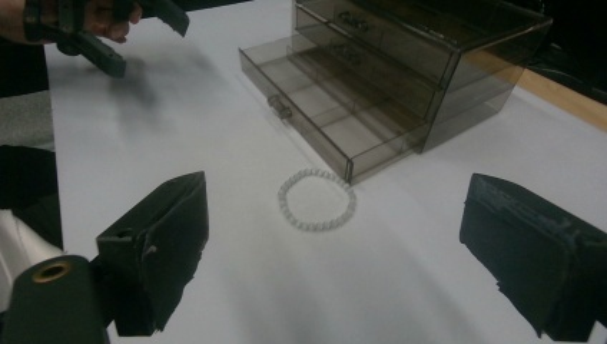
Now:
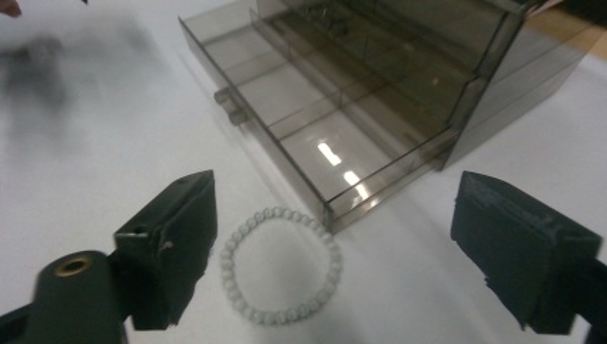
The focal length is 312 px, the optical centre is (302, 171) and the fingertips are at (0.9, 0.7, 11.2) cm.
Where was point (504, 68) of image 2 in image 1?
[454, 84]
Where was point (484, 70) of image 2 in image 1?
[443, 85]
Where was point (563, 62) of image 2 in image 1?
[497, 88]
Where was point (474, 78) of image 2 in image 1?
[438, 89]
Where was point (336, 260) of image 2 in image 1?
[354, 198]
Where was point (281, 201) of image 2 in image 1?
[315, 165]
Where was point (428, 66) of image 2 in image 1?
[414, 86]
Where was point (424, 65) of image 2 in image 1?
[412, 85]
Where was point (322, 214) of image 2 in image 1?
[345, 167]
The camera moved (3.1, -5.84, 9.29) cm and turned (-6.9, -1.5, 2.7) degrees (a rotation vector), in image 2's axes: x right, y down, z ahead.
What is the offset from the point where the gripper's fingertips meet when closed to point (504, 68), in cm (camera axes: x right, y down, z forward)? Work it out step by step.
In image 1: (454, 84)
Lens distortion: small
Without the rotation = (454, 84) rotated by (6.9, 1.5, -2.7) degrees = (466, 33)
Parallax in x = 466 − 504 = -38 px
Pixels from centre = 466 − 302 = 164 px
Depth = (focal length × move right − pixels from centre × move ahead) ÷ parallax = (312 × 3.1 − 164 × 9.29) ÷ (-38) = (967.2 − 1523.56) ÷ (-38) = -556.36 ÷ (-38) = 14.6 cm
Right of the camera = (x − centre x) × depth ÷ focal length = (504 − 302) × 14.6 ÷ 312 = 9.5 cm
Down from the camera = (y − centre y) × depth ÷ focal length = (68 − 171) × 14.6 ÷ 312 = -4.8 cm
Offset = (right, down, depth) − fingertips = (9.5, -4.8, 14.6) − (0.9, 0.7, 11.2) = (8.6, -5.5, 3.4) cm
Between the fingers? no
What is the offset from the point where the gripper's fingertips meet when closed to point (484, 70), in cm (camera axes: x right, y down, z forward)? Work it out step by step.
In image 1: (443, 85)
Lens distortion: small
Without the rotation = (443, 85) rotated by (6.9, 1.5, -2.7) degrees = (454, 34)
Parallax in y = 34 − 70 = -36 px
Pixels from centre = 34 − 171 = -137 px
Depth = (focal length × move down − pixels from centre × move ahead) ÷ parallax = (312 × (-5.84) − (-137) × 9.29) ÷ (-36) = (-1822.08 − (-1272.73)) ÷ (-36) = -549.35 ÷ (-36) = 15.3 cm
Right of the camera = (x − centre x) × depth ÷ focal length = (484 − 302) × 15.3 ÷ 312 = 8.9 cm
Down from the camera = (y − centre y) × depth ÷ focal length = (70 − 171) × 15.3 ÷ 312 = -5.0 cm
Offset = (right, down, depth) − fingertips = (8.9, -5.0, 15.3) − (0.9, 0.7, 11.2) = (8.0, -5.7, 4.1) cm
Between the fingers? no
